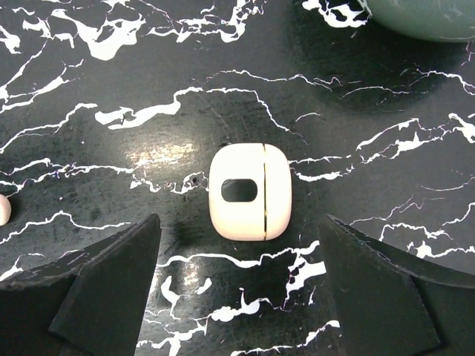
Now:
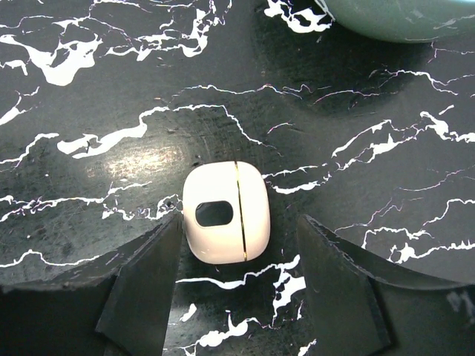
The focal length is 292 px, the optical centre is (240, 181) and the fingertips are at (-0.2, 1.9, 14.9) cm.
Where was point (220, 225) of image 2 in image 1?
[244, 202]
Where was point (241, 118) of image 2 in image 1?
[271, 104]
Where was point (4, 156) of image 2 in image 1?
[46, 122]
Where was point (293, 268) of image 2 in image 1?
[309, 254]
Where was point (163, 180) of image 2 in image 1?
[191, 157]
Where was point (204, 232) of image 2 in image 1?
[227, 207]
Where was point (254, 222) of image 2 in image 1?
[276, 204]
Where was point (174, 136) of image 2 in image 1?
[205, 115]
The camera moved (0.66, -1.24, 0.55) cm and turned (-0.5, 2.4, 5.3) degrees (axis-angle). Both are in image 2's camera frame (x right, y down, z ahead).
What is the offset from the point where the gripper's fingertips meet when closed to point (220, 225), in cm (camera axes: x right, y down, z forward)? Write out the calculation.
In image 1: (244, 202)
Lens distortion: small
Without the rotation = (244, 202) rotated by (0.5, -2.4, -5.3) degrees = (234, 200)
Shift in y = 200 − 225 = -25 px
Pixels from centre = 200 − 181 = 19 px
Depth = (focal length × move down − pixels from centre × move ahead) ÷ shift = (292 × (-1.24) − 19 × 0.55) ÷ (-25) = (-362.08 − 10.45) ÷ (-25) = -372.53 ÷ (-25) = 14.9 cm
Right of the camera = (x − centre x) × depth ÷ focal length = (220 − 240) × 14.9 ÷ 292 = -1.0 cm
Down from the camera = (y − centre y) × depth ÷ focal length = (225 − 181) × 14.9 ÷ 292 = 2.2 cm
Offset = (right, down, depth) − fingertips = (-1.0, 2.2, 14.9) − (-0.2, 1.9, 14.9) = (-0.8, 0.3, 0.0) cm
Between the fingers? yes
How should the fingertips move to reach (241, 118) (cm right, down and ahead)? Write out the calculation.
In image 1: (271, 104)
Lens distortion: small
Without the rotation = (271, 104) rotated by (0.5, -2.4, -5.3) degrees = (251, 100)
Shift in y = 100 − 118 = -18 px
Pixels from centre = 100 − 181 = -81 px
Depth = (focal length × move down − pixels from centre × move ahead) ÷ shift = (292 × (-1.24) − (-81) × 0.55) ÷ (-18) = (-362.08 − (-44.55)) ÷ (-18) = -317.53 ÷ (-18) = 17.6 cm
Right of the camera = (x − centre x) × depth ÷ focal length = (241 − 240) × 17.6 ÷ 292 = 0.1 cm
Down from the camera = (y − centre y) × depth ÷ focal length = (118 − 181) × 17.6 ÷ 292 = -3.8 cm
Offset = (right, down, depth) − fingertips = (0.1, -3.8, 17.6) − (-0.2, 1.9, 14.9) = (0.3, -5.7, 2.7) cm
Between the fingers? no
